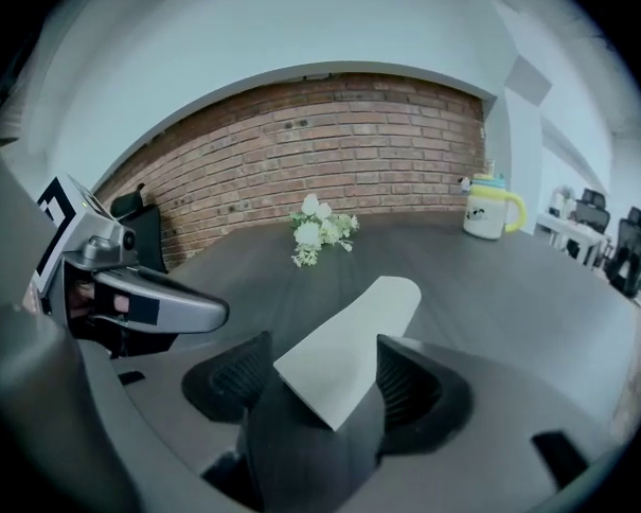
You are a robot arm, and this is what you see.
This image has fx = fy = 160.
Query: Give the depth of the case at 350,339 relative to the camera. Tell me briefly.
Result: The depth at the case at 350,339 is 5.0 inches.
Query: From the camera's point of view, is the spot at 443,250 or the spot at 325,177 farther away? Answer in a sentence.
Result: Of the pair the spot at 325,177 and the spot at 443,250, the one farther out is the spot at 325,177.
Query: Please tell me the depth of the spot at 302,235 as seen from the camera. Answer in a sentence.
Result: The camera sees the spot at 302,235 at a depth of 14.6 inches.
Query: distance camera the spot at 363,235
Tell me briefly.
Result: The spot at 363,235 is at a depth of 16.5 inches.
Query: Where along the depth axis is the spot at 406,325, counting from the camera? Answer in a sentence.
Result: Seen from the camera, the spot at 406,325 lies at a depth of 5.7 inches.
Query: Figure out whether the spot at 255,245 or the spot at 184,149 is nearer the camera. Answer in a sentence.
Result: Comparing how far the spot at 184,149 and the spot at 255,245 are from the camera, the nearer is the spot at 255,245.
